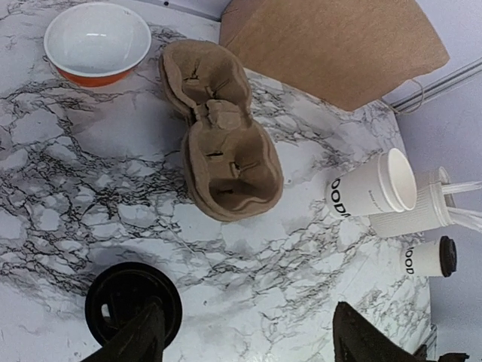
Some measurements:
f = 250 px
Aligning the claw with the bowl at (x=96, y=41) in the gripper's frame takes 17.6 cm left and 14.4 cm up.
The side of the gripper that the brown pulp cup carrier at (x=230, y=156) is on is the left.
